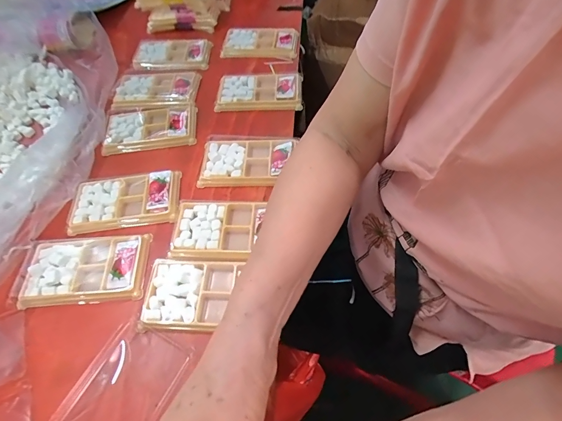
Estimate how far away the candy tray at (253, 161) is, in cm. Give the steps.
Edges: (197, 186), (298, 140)
True size: about 15.4 cm
Size in pixels = sqrt((298 - 197)^2 + (186 - 140)^2) = 111 px
Focal length: about 320 px
Depth = focal length * true size / size in pixels = 320 * 15.4 / 111 = 44.4 cm
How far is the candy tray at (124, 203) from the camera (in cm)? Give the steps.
Edges: (71, 210), (179, 195)
True size: about 14.3 cm
Size in pixels = sqrt((179 - 71)^2 + (210 - 195)^2) = 109 px
Depth = focal length * true size / size in pixels = 320 * 14.3 / 109 = 42.0 cm
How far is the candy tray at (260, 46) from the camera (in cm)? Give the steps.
Edges: (223, 41), (299, 44)
True size: about 14.0 cm
Size in pixels = sqrt((299 - 223)^2 + (44 - 41)^2) = 76 px
Depth = focal length * true size / size in pixels = 320 * 14.0 / 76 = 58.9 cm
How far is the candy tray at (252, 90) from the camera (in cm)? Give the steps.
Edges: (217, 94), (301, 92)
True size: about 13.7 cm
Size in pixels = sqrt((301 - 217)^2 + (94 - 92)^2) = 84 px
Depth = focal length * true size / size in pixels = 320 * 13.7 / 84 = 52.2 cm
